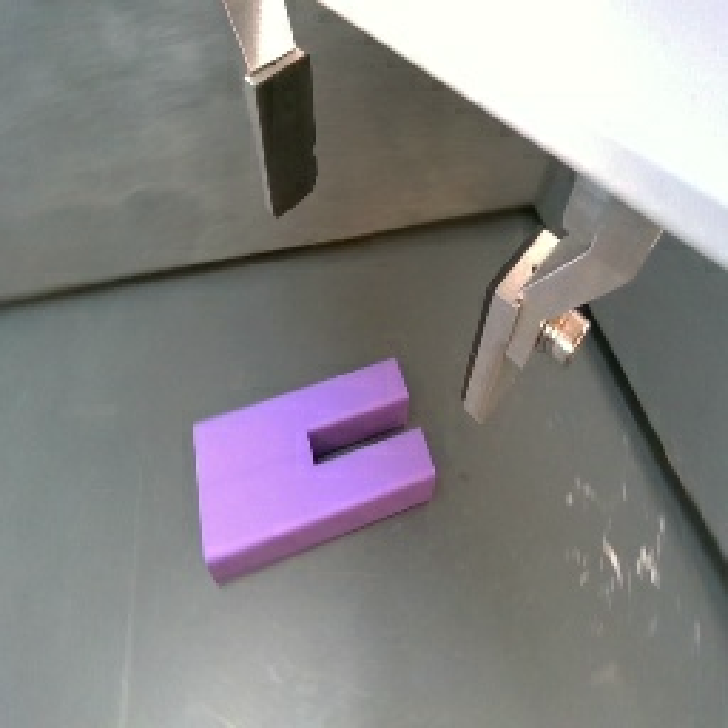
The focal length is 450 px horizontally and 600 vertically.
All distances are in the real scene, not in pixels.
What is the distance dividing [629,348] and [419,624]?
155mm

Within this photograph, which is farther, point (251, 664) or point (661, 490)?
point (661, 490)

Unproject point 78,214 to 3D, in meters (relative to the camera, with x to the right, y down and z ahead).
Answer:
(-0.165, -0.067, 0.261)

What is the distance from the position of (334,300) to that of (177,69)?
0.14 meters

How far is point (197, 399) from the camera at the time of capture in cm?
23.6

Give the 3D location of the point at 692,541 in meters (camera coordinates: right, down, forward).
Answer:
(0.152, 0.060, 0.199)

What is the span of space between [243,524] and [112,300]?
0.515ft

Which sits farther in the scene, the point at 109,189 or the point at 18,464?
the point at 109,189

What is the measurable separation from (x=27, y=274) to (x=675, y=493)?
1.192 ft

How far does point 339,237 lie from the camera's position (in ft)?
0.93

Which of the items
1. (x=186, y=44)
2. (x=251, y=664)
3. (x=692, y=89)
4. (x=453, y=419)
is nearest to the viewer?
(x=692, y=89)

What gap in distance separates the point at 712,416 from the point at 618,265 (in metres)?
0.16

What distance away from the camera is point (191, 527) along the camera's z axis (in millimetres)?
203

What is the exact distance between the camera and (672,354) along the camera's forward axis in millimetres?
217

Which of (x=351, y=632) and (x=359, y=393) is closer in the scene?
(x=351, y=632)

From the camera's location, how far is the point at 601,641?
0.18 meters

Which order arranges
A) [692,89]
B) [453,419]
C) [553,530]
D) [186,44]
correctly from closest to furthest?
[692,89] → [553,530] → [453,419] → [186,44]

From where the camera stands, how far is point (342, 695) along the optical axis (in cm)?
17.1

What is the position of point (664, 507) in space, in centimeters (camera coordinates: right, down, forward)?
(14.5, 5.1, 20.6)

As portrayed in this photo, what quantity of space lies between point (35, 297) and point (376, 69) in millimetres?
234

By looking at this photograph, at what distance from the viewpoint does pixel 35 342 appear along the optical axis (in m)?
0.26

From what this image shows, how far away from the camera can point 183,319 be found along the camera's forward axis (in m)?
0.26

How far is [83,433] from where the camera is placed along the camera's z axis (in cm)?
22.7
